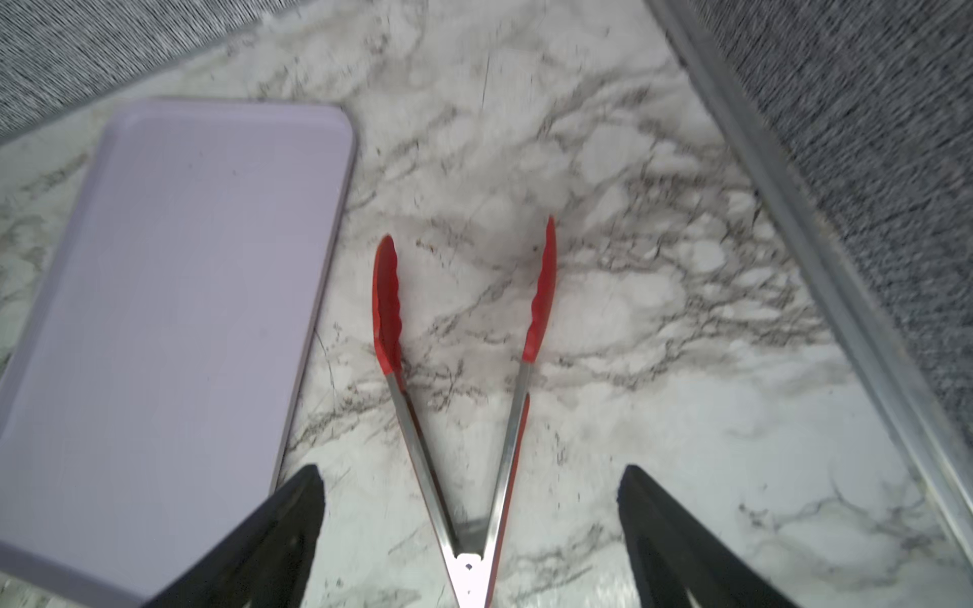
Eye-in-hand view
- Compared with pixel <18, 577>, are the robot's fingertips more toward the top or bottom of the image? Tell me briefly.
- The robot's fingertips are closer to the top edge than pixel <18, 577>.
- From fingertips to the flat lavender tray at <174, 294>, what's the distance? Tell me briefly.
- My estimate: 12.6 inches.
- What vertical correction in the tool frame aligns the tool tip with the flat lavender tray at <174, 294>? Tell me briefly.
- Move the gripper 1.7 inches down.
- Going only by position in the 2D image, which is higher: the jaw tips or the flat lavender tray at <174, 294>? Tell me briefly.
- In the 2D image, the flat lavender tray at <174, 294> appears higher than the jaw tips.
